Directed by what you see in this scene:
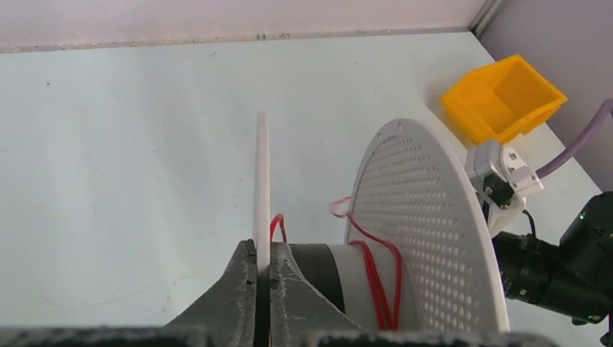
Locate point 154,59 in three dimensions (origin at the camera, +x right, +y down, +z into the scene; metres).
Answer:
(-0.237, -0.176, 0.676)

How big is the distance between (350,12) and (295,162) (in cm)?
36.5

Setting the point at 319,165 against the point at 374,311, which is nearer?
the point at 374,311

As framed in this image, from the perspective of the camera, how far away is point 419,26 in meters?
0.963

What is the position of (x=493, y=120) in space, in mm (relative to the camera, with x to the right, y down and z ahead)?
(336, -95, 830)

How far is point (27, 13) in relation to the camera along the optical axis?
589 millimetres

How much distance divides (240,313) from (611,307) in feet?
1.312

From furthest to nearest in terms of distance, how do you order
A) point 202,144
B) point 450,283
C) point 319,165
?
point 319,165 > point 202,144 > point 450,283

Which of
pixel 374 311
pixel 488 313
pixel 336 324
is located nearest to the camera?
pixel 336 324

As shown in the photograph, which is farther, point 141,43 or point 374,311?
point 141,43

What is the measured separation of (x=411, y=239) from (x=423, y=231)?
0.010 metres

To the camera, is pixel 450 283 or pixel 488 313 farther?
pixel 450 283

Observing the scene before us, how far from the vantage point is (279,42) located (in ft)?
2.570

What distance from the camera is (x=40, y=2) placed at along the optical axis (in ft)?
1.923

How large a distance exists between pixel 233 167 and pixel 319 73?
0.868 feet

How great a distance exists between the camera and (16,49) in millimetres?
615

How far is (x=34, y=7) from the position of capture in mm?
589

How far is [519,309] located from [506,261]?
26.8 cm

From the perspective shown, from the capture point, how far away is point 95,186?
521 millimetres

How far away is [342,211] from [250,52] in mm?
327

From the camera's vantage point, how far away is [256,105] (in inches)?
26.87

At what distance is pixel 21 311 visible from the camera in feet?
1.364

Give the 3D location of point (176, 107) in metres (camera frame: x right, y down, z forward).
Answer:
(-0.190, -0.095, 0.634)
